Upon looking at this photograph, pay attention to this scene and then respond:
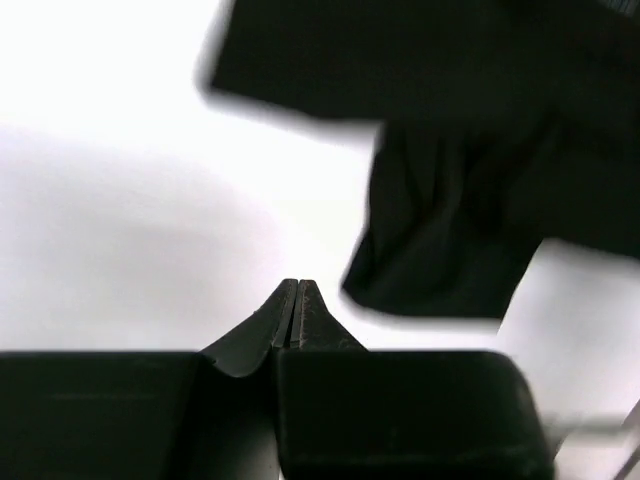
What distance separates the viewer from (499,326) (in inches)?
18.22

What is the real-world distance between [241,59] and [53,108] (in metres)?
0.128

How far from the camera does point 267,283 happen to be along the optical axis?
1.157 feet

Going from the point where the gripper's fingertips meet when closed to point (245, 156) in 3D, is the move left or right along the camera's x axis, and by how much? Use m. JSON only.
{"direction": "left", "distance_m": 0.046}

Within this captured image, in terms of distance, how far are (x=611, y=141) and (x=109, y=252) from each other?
1.419 ft

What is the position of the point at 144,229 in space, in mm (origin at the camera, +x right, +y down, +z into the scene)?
(-130, -11, 303)

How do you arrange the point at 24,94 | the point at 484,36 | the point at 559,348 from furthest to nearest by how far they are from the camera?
the point at 559,348 > the point at 484,36 > the point at 24,94

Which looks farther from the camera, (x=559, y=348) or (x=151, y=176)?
(x=559, y=348)

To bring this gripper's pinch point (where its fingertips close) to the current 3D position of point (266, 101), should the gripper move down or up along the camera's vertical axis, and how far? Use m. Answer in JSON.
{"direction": "up", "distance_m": 0.121}

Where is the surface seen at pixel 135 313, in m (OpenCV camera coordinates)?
(-0.149, 0.059, 0.330)

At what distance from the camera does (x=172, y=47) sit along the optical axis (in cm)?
26.0

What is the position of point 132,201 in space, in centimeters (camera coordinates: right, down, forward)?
(-13.5, -3.2, 29.3)

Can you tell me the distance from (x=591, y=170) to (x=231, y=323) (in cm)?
35.2

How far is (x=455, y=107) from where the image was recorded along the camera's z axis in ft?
1.015

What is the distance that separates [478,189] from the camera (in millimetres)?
357

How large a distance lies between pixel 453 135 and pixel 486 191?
0.223 ft

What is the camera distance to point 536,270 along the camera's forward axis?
17.38 inches

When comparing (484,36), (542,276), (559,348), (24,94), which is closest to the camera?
(24,94)

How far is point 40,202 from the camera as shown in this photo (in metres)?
0.276

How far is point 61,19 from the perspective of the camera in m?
0.239

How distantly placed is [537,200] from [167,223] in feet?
1.058

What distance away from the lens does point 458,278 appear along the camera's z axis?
396mm

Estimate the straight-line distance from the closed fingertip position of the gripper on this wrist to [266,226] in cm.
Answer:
18.6

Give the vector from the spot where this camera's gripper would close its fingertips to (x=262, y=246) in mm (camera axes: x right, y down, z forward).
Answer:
(-37, -14, 187)

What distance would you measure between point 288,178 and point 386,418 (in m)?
0.296

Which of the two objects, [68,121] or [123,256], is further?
[123,256]

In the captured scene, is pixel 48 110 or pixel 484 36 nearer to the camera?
pixel 48 110
